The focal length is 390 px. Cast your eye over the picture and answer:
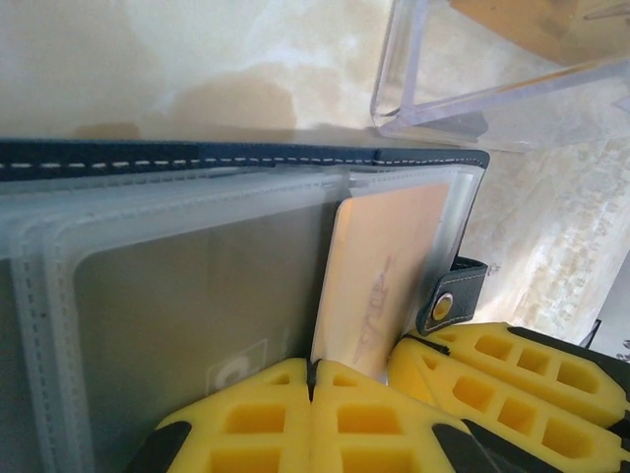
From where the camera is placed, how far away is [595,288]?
423mm

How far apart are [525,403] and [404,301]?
42 millimetres

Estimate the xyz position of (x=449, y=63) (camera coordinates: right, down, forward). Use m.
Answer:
(0.038, -0.048, 0.105)

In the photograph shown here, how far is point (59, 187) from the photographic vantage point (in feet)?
0.172

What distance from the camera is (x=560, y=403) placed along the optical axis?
4.27 inches

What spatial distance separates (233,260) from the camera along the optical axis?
0.068 metres

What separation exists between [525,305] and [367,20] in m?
0.235

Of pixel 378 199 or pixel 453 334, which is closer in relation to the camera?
pixel 378 199

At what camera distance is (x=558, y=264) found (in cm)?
27.2

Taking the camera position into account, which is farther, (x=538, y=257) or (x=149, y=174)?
(x=538, y=257)

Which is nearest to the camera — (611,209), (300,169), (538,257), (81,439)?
(81,439)

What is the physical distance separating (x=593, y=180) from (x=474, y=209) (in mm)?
161

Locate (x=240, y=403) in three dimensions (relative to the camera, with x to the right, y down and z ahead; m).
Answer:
(-0.012, 0.030, 0.070)

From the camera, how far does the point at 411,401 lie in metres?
0.070

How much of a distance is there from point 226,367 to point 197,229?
0.097 ft

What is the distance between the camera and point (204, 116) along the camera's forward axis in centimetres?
6.6

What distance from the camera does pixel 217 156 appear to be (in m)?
0.067

